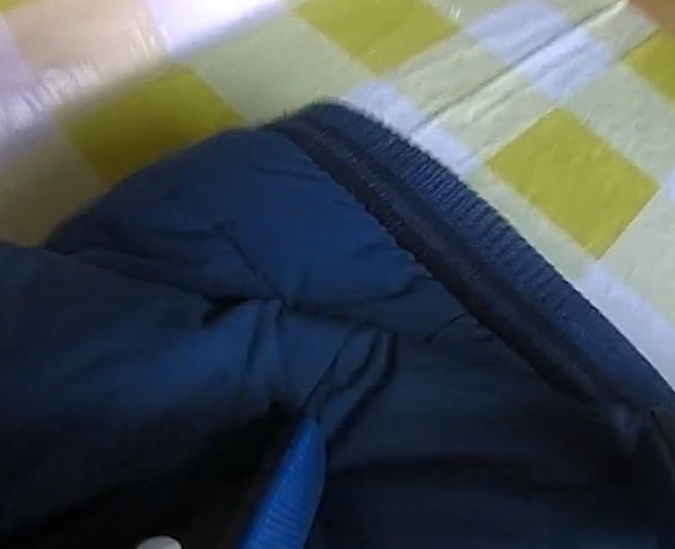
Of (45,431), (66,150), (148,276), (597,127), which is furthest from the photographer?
(597,127)

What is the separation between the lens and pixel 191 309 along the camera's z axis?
0.130 meters

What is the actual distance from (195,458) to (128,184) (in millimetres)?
67

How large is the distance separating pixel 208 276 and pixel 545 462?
8.2cm

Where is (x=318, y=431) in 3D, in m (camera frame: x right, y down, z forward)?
(-0.004, 0.030, 0.124)

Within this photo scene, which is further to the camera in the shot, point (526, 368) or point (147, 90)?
point (147, 90)

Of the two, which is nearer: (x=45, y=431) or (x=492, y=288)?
(x=45, y=431)

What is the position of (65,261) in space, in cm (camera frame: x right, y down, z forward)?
(-5.9, -0.3, 13.1)

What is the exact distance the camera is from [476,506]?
121 mm

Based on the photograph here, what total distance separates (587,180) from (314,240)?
5.72 inches

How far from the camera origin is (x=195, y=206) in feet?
0.482

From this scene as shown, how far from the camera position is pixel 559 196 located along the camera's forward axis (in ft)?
0.782

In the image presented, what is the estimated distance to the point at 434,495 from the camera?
12.3 cm

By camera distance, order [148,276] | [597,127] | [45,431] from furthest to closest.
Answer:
[597,127] → [148,276] → [45,431]

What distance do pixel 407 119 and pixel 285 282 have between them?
5.02 inches

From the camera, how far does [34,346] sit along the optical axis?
0.117 metres

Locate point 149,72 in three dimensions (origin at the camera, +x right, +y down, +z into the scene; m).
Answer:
(-0.079, -0.080, 0.247)

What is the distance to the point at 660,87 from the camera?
28.1 cm

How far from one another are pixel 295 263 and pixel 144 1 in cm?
16.5

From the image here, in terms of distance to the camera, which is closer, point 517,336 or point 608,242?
point 517,336

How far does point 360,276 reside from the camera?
5.78 inches

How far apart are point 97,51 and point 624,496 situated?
238 mm

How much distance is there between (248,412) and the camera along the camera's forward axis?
0.416 ft
